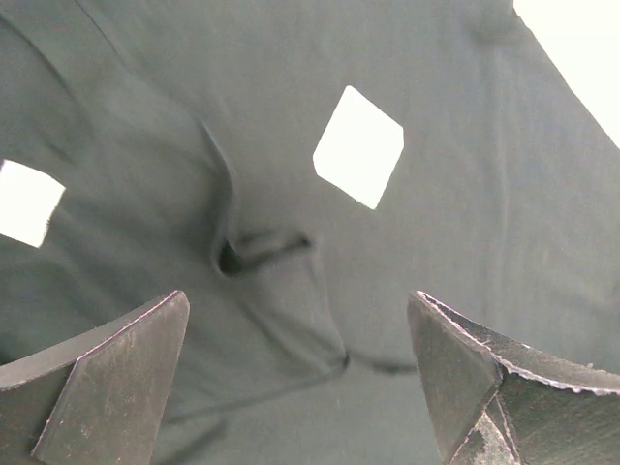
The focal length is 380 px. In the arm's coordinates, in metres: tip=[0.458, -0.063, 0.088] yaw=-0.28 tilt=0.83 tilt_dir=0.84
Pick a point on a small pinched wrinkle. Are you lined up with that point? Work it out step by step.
Small pinched wrinkle: at (258, 254)
Going straight down, the gripper lands at: (245, 266)
Error right in the image ~ 0.008 m
Error up in the image ~ 0.006 m
Image right, in the arm's axes = (cos(yaw), sin(yaw)) = (cos(-0.28), sin(-0.28)) = (0.961, -0.276)
Image up, in the arm's axes = (-sin(yaw), cos(yaw)) = (0.276, 0.961)
Move = error right * image right + error up * image up = 0.008 * (0.961, -0.276) + 0.006 * (0.276, 0.961) = (0.009, 0.004) m
Target = tip + move = (0.458, -0.063) + (0.009, 0.004) = (0.467, -0.059) m
Distance to move = sqrt(0.009**2 + 0.004**2) = 0.010 m
Lined up (within 0.02 m)? 0.010 < 0.02, so yes
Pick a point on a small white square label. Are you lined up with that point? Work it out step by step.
Small white square label: at (357, 145)
Going straight down, the gripper lands at: (245, 266)
Error right in the image ~ 0.072 m
Error up in the image ~ 0.069 m
Image right, in the arm's axes = (cos(yaw), sin(yaw)) = (cos(-0.28), sin(-0.28)) = (0.961, -0.276)
Image up, in the arm's axes = (-sin(yaw), cos(yaw)) = (0.276, 0.961)
Move = error right * image right + error up * image up = 0.072 * (0.961, -0.276) + 0.069 * (0.276, 0.961) = (0.088, 0.046) m
Target = tip + move = (0.458, -0.063) + (0.088, 0.046) = (0.546, -0.017) m
Distance to move = sqrt(0.088**2 + 0.046**2) = 0.099 m
Lined up (within 0.02 m)? 0.099 >= 0.02, so no
